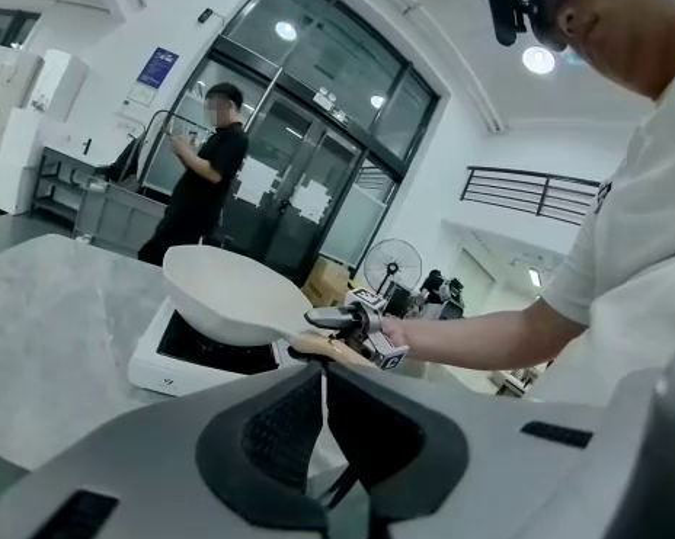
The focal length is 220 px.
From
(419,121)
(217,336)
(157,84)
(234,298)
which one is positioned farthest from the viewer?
(419,121)

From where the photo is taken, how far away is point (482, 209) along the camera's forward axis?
11.551ft

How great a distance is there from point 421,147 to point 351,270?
257.1 centimetres

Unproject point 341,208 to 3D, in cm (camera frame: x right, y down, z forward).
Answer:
(6.2, -96.5, 337.8)

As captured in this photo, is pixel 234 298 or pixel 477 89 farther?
pixel 477 89

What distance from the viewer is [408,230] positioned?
12.278 ft

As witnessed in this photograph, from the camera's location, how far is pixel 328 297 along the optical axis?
277.3 centimetres

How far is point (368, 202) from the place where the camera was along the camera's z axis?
3609 mm

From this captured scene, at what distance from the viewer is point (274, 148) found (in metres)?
2.548

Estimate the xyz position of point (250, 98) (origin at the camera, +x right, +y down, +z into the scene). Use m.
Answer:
(-1.074, -2.187, 2.212)

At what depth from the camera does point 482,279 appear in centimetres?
550.8

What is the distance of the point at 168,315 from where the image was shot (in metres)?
0.344

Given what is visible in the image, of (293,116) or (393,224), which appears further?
(393,224)

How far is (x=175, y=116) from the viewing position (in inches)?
70.87

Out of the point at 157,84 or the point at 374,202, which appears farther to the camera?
the point at 374,202

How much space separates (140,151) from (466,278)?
6503mm

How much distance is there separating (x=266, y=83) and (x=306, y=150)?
1035 millimetres

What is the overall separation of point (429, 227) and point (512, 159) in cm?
209.9

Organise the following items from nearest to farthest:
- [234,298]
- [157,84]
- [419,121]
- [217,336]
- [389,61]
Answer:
1. [217,336]
2. [234,298]
3. [157,84]
4. [389,61]
5. [419,121]

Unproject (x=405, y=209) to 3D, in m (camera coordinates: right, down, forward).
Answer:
(1.149, -1.002, 3.566)

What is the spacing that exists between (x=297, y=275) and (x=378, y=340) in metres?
3.058

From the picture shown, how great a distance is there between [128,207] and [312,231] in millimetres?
2322

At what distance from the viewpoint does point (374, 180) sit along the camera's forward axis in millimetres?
3555
